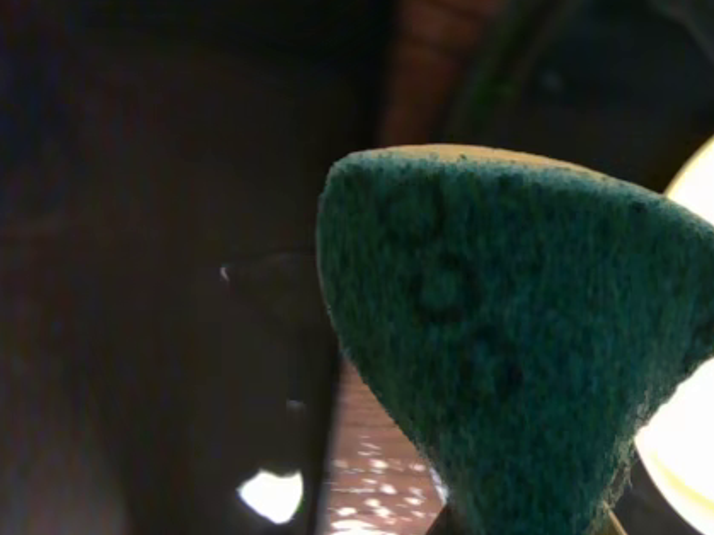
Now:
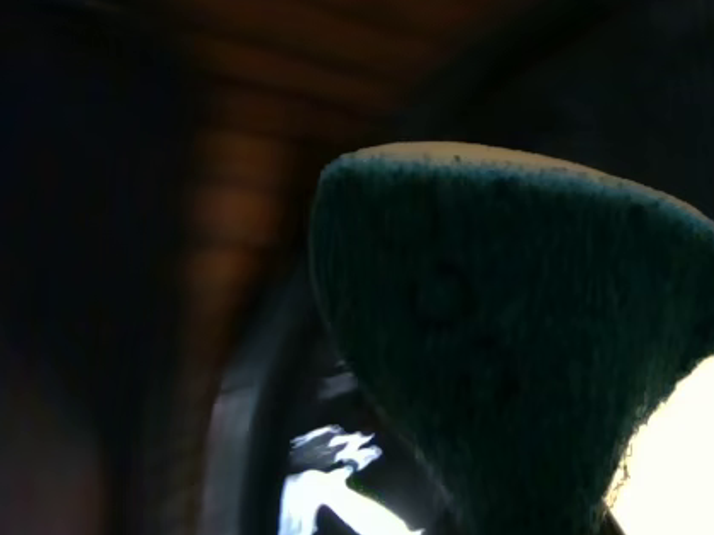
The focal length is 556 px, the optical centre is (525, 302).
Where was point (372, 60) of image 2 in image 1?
out of view
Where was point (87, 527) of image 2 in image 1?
[301, 232]
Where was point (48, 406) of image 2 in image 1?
[291, 125]
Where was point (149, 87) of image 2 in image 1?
out of view
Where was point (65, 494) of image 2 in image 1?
[290, 200]
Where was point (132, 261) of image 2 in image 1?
[362, 22]
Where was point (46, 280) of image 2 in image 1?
[306, 28]
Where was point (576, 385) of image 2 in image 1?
moved
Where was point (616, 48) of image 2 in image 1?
out of view
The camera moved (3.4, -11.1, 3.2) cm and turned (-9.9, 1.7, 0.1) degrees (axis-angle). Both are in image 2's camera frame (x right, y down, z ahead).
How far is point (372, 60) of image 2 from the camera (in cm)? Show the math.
Match in image 1: out of view, so can't triangulate
Depth ~ 13.2 cm
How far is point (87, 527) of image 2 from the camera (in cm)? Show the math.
Match in image 1: (301, 232)
Lens distortion: small
Corrected for the turn = (301, 232) rotated by (9.9, -1.7, -0.1) degrees = (272, 130)
Disparity in y = 130 - 527 = -397 px
Pixels from centre = 130 - 302 = -172 px
Depth = (focal length * move down - pixels from centre * move ahead) / disparity = (556 * (-11.1) - (-172) * 3.2) / (-397) = (-6171.6 - (-550.4)) / (-397) = -5621.2 / (-397) = 14.2 cm
